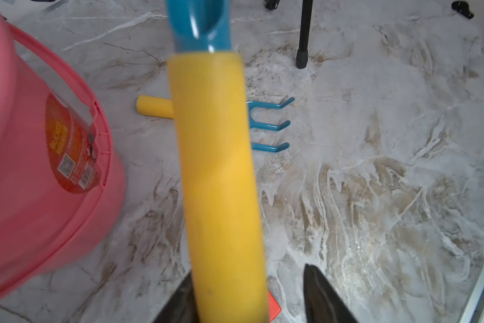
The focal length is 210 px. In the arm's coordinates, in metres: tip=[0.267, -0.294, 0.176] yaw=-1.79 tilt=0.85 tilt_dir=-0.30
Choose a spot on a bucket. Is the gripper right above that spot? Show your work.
Bucket: pixel (43, 179)
Spot straight below the gripper: (256, 277)
Offset right in the picture: about -0.135 m
Offset up in the picture: about 0.051 m
Picture right, in the arm's axes = (cos(yaw), sin(yaw)) = (cos(-1.79), sin(-1.79)) = (-0.217, -0.976)
Picture up, in the arm's axes = (-sin(yaw), cos(yaw)) = (0.976, -0.217)
Move = offset right * picture right + offset up * picture up = -0.135 * (-0.217, -0.976) + 0.051 * (0.976, -0.217) = (0.079, 0.121) m
Target = tip + move = (0.267, -0.294) + (0.079, 0.121) = (0.346, -0.173) m
Distance to move = sqrt(0.079^2 + 0.121^2) = 0.145 m
Lined up (within 0.02 m)? 0.145 >= 0.02, so no
